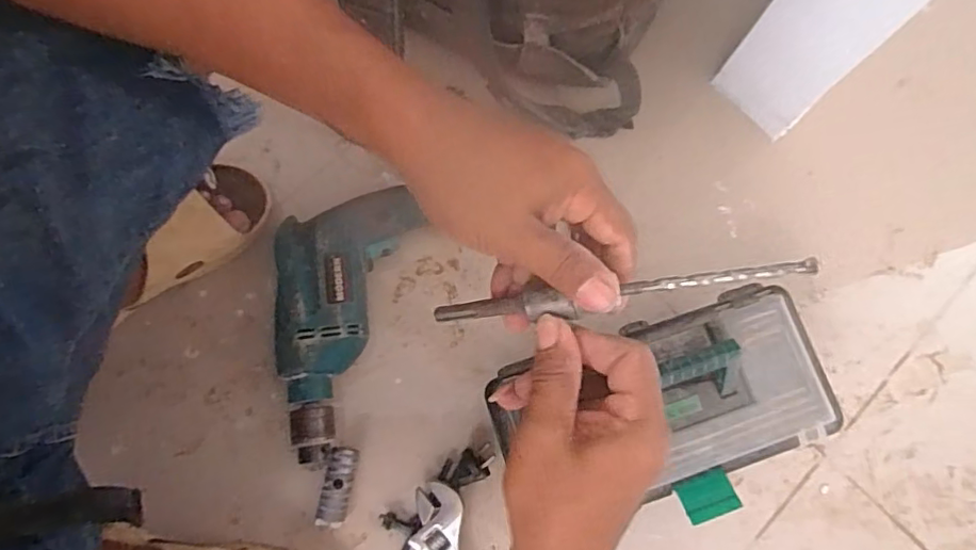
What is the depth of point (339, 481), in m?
0.576
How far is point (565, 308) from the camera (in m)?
0.300
